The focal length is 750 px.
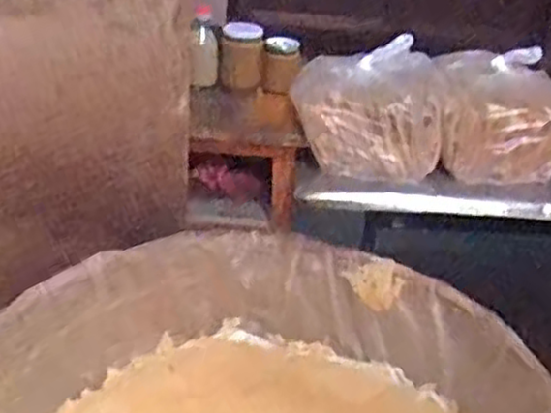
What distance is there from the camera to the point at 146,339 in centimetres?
123.2

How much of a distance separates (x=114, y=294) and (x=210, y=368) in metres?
0.19

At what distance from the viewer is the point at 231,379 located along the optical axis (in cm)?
118.0

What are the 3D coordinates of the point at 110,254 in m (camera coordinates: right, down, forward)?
(-0.253, 0.074, 1.169)

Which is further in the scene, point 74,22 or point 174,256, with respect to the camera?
point 174,256

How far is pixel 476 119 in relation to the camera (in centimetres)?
118.3

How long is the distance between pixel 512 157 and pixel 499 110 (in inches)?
3.08

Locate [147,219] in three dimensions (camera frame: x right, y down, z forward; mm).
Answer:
(-213, 21, 1262)

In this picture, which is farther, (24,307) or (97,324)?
(97,324)

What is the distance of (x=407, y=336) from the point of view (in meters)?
1.21

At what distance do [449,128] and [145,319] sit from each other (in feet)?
1.91

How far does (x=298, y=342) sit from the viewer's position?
1.30m

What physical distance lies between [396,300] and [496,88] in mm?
381

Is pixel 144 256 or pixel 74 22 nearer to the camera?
pixel 74 22

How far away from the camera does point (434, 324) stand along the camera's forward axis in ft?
3.87

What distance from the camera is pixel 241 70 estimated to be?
1358 millimetres

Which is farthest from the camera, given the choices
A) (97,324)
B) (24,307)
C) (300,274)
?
(300,274)

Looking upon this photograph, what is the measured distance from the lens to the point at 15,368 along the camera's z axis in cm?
102.6

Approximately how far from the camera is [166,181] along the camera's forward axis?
48.38 inches

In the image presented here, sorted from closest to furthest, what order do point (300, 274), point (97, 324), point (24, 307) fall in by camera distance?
point (24, 307), point (97, 324), point (300, 274)

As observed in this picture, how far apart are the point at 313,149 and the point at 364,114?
0.10m

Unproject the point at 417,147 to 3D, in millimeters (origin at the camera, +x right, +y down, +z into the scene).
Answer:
(230, -95, 1190)

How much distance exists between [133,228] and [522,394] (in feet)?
2.20
